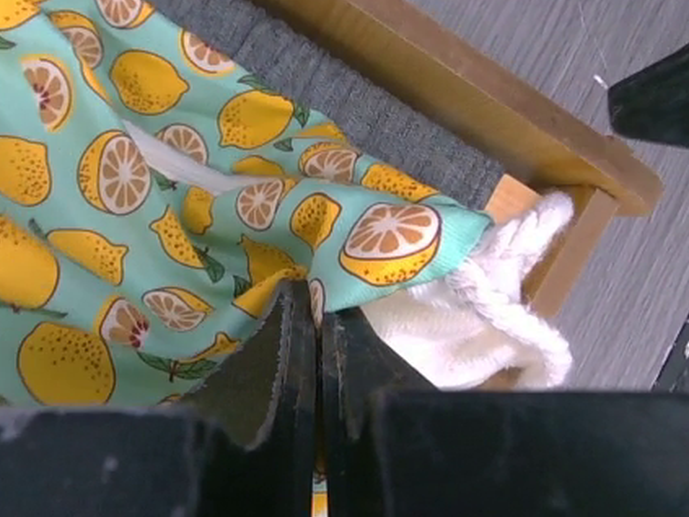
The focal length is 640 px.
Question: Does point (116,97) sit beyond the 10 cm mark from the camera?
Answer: Yep

